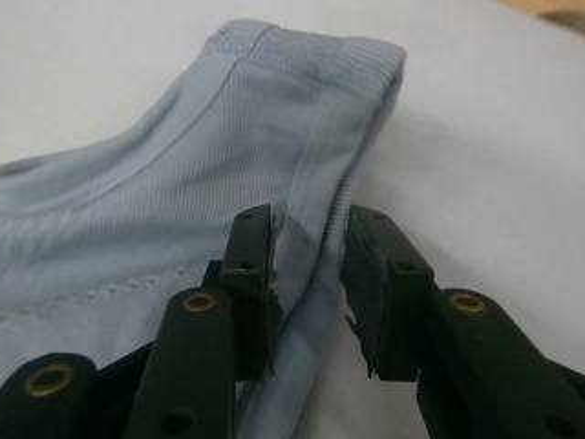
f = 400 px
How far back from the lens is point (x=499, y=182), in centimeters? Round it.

That's 14 centimeters.

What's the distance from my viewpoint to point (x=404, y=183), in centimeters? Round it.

Close to 14 centimeters.

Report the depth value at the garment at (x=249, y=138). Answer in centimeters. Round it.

Its depth is about 12 centimeters.

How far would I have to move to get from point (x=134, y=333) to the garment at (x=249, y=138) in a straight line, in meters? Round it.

0.06 meters

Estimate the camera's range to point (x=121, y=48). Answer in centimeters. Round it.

About 16 centimeters from the camera.

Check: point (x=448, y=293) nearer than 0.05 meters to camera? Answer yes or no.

no

